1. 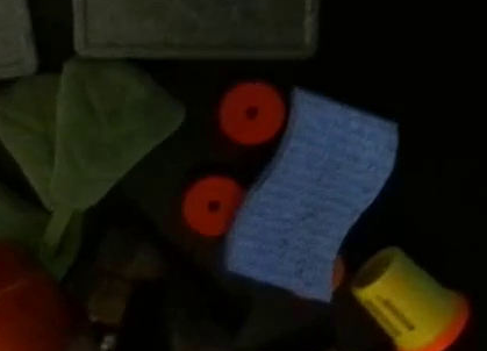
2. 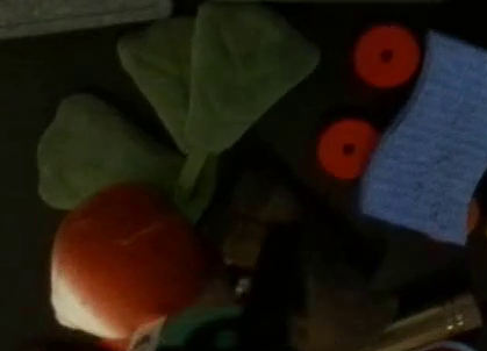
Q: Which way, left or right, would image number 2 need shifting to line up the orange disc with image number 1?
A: left
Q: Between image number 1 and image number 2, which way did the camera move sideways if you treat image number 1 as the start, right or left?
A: left
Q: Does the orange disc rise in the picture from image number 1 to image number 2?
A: yes
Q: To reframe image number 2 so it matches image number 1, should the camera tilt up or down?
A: up
